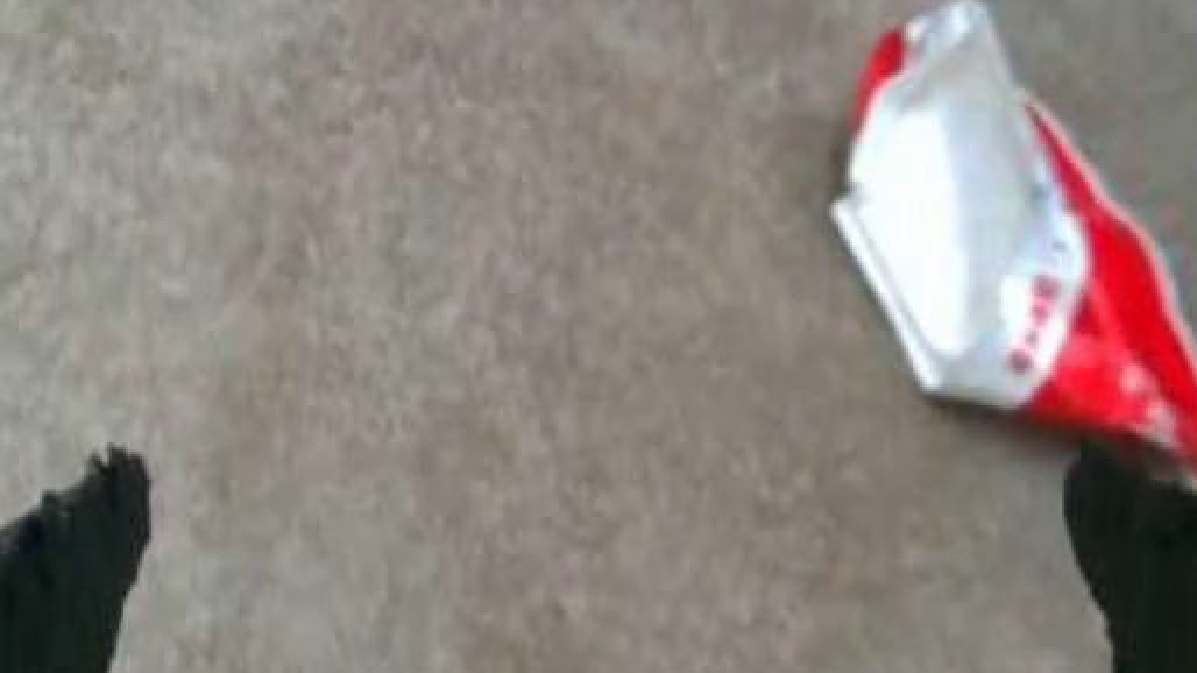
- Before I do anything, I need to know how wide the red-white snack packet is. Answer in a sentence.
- I'd say 9.8 centimetres.
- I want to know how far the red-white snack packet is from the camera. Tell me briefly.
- 36.1 centimetres, roughly.
